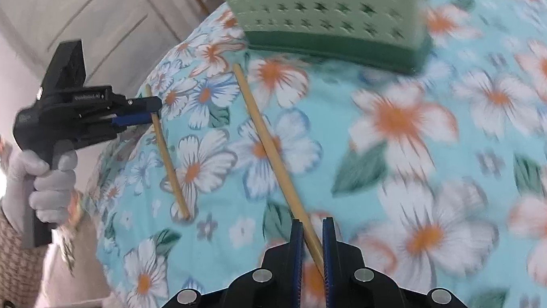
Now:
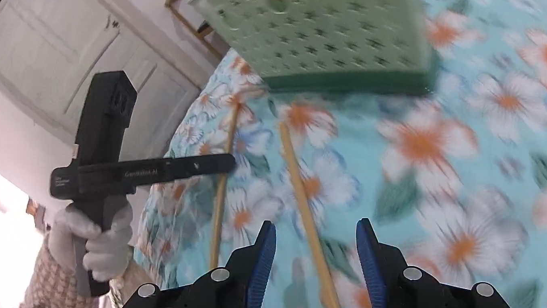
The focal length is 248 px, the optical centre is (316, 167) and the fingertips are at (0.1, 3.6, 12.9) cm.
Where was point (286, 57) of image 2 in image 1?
[273, 12]
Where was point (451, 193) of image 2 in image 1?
[422, 176]
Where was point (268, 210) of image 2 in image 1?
[220, 164]
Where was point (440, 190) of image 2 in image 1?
[411, 171]
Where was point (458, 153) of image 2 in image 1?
[435, 136]
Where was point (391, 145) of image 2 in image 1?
[364, 115]
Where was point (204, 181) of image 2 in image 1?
[162, 128]
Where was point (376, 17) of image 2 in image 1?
out of view
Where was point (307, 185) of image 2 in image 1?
[265, 143]
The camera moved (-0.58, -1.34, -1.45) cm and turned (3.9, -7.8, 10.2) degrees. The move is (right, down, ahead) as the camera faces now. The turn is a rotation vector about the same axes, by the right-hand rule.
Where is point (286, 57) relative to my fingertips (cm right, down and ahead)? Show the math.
Match in image 1: (273, 12)
Lens distortion: too large to triangulate
Estimated depth ≈ 19.4 cm
Right of the camera ≈ -2.5 cm
Down from the camera ≈ -9.3 cm
From the fingertips = (right, down, depth) − fingertips = (-2.5, -9.3, 19.4) − (0.1, 3.6, 12.9) = (-2.6, -12.9, 6.5) cm
If I closed now, would that point be between the fingertips? no
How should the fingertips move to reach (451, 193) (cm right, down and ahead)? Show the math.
Match in image 1: (422, 176)
Lens distortion: too large to triangulate
Estimated depth ≈ 12.5 cm
Right of the camera ≈ 7.6 cm
Down from the camera ≈ 1.5 cm
From the fingertips = (right, down, depth) − fingertips = (7.6, 1.5, 12.5) − (0.1, 3.6, 12.9) = (7.5, -2.1, -0.4) cm
If I closed now, would that point be between the fingertips? no
